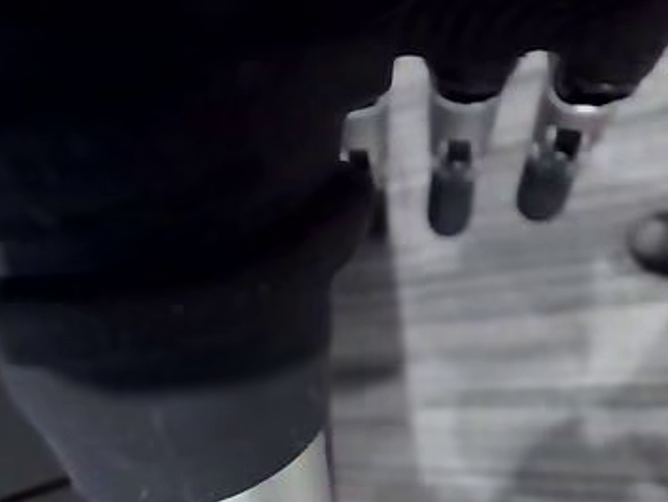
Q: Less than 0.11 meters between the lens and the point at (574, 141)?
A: No
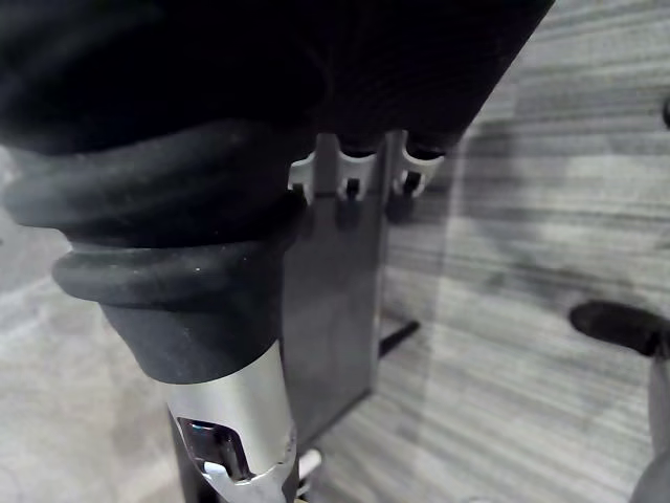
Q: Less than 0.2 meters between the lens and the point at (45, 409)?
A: No
